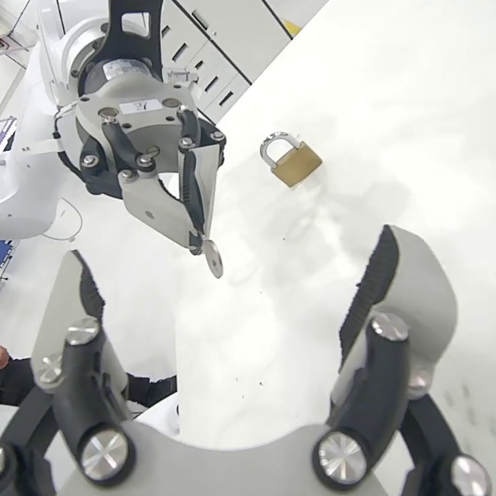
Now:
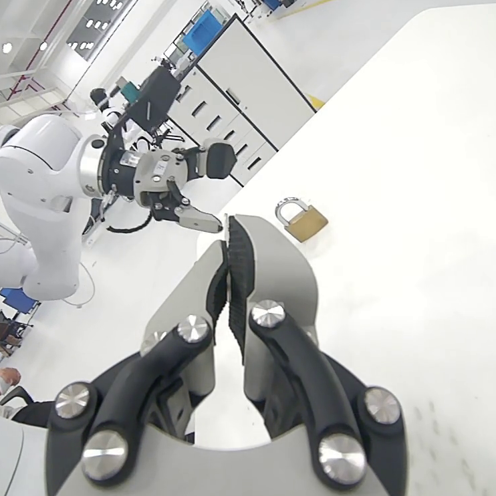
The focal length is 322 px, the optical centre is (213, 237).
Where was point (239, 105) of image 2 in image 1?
[207, 30]
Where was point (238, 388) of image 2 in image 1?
[223, 356]
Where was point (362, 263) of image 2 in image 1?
[368, 209]
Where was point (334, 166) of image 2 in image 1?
[327, 91]
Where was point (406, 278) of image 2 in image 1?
[425, 228]
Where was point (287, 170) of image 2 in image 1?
[268, 102]
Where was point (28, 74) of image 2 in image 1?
out of view
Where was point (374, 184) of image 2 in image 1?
[378, 111]
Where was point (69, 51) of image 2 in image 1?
out of view
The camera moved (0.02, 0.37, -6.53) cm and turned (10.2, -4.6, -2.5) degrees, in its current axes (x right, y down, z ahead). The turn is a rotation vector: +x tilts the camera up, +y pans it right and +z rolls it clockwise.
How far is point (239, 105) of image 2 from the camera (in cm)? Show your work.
Match in image 1: (207, 30)
Lens distortion: small
Corrected for the turn = (207, 30) rotated by (-10.2, 4.6, 2.5) degrees = (239, 103)
Disparity in y = 103 - 105 = -2 px, too small to triangulate
Depth by eye ~ 218.9 cm
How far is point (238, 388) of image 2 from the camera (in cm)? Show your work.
Match in image 1: (223, 356)
Lens distortion: small
Corrected for the turn = (223, 356) rotated by (-10.2, 4.6, 2.5) degrees = (244, 428)
Disparity in y = 428 - 388 = 40 px
Pixels from centre = 428 - 237 = 191 px
Depth = (focal length * move down - pixels from centre * move ahead) / disparity = (322 * 0.37 - 191 * (-6.53)) / 40 = (119.14 - (-1247.23)) / 40 = 1366.37 / 40 = 34.2 cm
